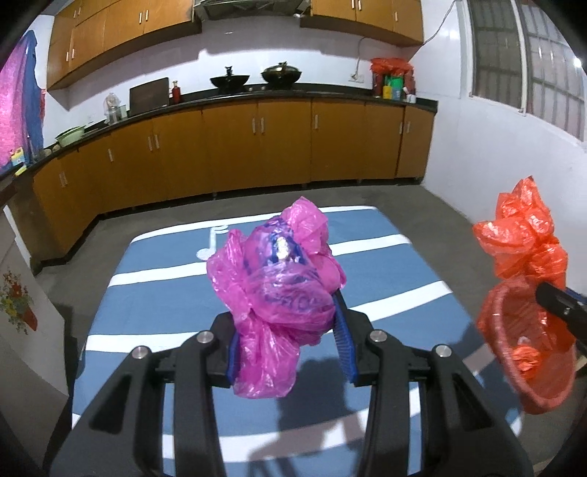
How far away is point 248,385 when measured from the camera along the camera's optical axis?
3.07 inches

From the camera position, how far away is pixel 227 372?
6.2 cm

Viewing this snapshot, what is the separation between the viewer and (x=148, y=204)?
1585 millimetres

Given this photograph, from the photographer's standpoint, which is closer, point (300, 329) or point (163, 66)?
point (300, 329)

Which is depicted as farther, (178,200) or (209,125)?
(178,200)

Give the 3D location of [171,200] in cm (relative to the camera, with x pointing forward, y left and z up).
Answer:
(161.5, 97.0, 31.7)

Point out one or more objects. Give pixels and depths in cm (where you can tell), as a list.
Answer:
- blue striped table [154,290]: 29.1 cm
- red bag [525,235]
- crumpled pink plastic bag [279,279]: 8.8 cm
- bin [521,374]

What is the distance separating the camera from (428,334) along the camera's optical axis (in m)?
0.226

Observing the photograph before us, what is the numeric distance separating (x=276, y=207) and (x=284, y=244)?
4.769ft

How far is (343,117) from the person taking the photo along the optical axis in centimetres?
144.4

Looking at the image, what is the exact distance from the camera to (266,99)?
1.283 metres

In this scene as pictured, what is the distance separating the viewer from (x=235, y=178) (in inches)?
61.73

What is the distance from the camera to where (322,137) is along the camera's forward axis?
1.512m

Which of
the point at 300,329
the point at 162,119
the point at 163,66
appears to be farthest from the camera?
the point at 163,66

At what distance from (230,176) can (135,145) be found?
779 mm

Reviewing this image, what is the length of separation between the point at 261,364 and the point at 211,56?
2.194 metres

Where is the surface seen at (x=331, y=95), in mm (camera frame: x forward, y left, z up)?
(1333, -272, 1006)

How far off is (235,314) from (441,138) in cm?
216.2
